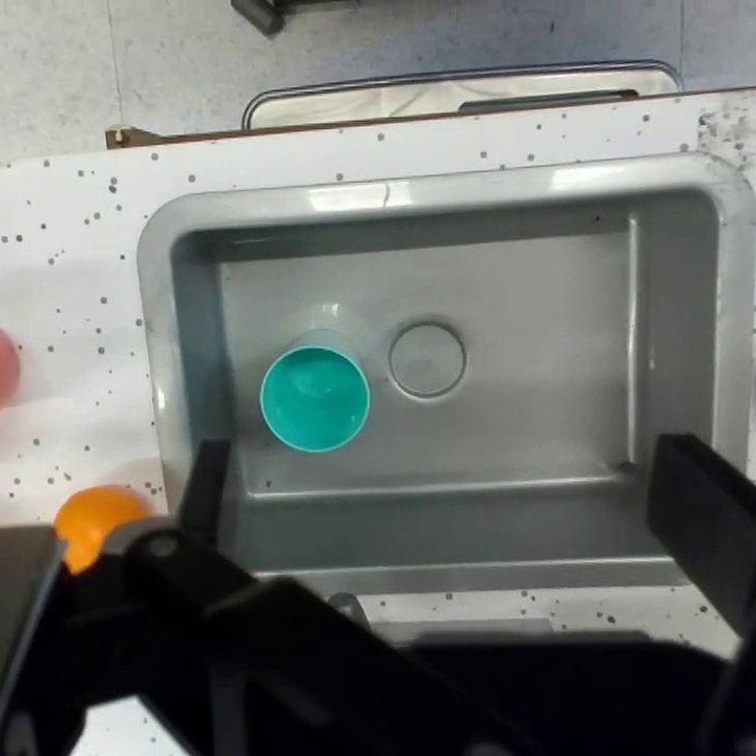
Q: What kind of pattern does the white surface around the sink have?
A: Scattered dark speckles
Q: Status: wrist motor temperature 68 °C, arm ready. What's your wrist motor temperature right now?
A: 68 °C
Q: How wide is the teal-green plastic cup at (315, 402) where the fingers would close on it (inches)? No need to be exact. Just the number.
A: 2
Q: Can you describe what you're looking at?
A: I'm looking down at a grey metal sink with a teal cup in it, with an orange object and part of a reddish one on the counter to the left.
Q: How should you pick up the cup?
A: Grip it gently by the rim or sides so it doesn't get squashed or tip over.
